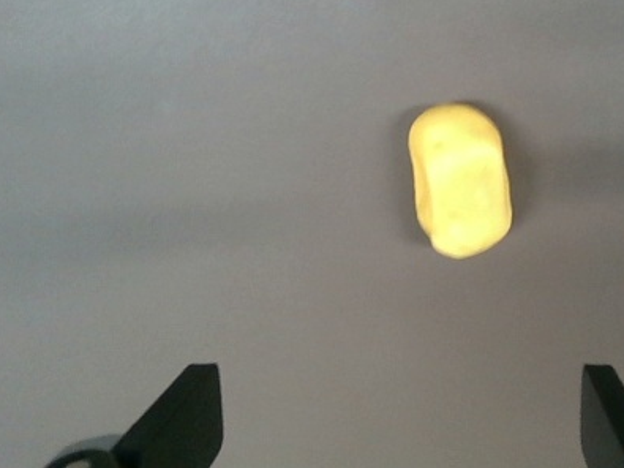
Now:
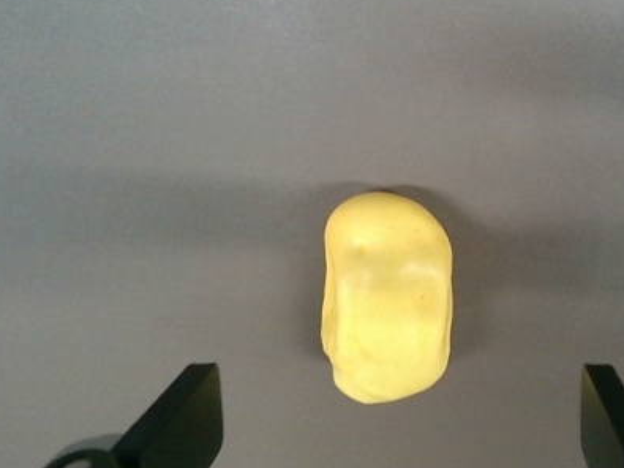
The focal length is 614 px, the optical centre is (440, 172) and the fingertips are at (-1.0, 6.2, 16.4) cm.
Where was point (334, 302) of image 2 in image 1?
[424, 186]
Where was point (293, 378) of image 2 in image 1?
[399, 256]
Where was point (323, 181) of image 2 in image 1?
[402, 108]
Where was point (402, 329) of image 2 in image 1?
[474, 193]
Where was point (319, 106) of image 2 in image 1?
[392, 55]
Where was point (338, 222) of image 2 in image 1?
[418, 127]
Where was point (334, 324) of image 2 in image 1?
[427, 200]
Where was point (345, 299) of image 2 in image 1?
[432, 180]
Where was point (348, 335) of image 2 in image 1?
[438, 203]
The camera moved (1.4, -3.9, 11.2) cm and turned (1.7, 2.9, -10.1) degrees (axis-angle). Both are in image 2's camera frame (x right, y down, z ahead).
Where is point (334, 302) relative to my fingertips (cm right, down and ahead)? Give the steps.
Match in image 1: (424, 186)
Lens distortion: small
Corrected for the turn = (424, 186) rotated by (-1.7, -2.9, 10.1) degrees = (389, 198)
Disparity in y = 198 - 302 = -104 px
Pixels from centre = 198 - 172 = 26 px
Depth = (focal length * move down - pixels from centre * move ahead) / disparity = (614 * (-3.9) - 26 * 11.2) / (-104) = (-2394.6 - 291.2) / (-104) = -2685.8 / (-104) = 25.8 cm
Right of the camera = (x - centre x) * depth / focal length = (334 - 440) * 25.8 / 614 = -4.5 cm
Down from the camera = (y - centre y) * depth / focal length = (302 - 172) * 25.8 / 614 = 5.5 cm
Offset = (right, down, depth) - fingertips = (-4.5, 5.5, 25.8) - (-1.0, 6.2, 16.4) = (-3.5, -0.7, 9.4) cm
Between the fingers? no
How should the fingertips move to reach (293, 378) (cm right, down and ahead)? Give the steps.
Match in image 1: (399, 256)
Lens distortion: small
Corrected for the turn = (399, 256) rotated by (-1.7, -2.9, 10.1) degrees = (352, 264)
Disparity in y = 264 - 378 = -114 px
Pixels from centre = 264 - 172 = 92 px
Depth = (focal length * move down - pixels from centre * move ahead) / disparity = (614 * (-3.9) - 92 * 11.2) / (-114) = (-2394.6 - 1030.4) / (-114) = -3425 / (-114) = 30.0 cm
Right of the camera = (x - centre x) * depth / focal length = (293 - 440) * 30.0 / 614 = -7.2 cm
Down from the camera = (y - centre y) * depth / focal length = (378 - 172) * 30.0 / 614 = 10.1 cm
Offset = (right, down, depth) - fingertips = (-7.2, 10.1, 30.0) - (-1.0, 6.2, 16.4) = (-6.2, 3.9, 13.6) cm
Between the fingers? no
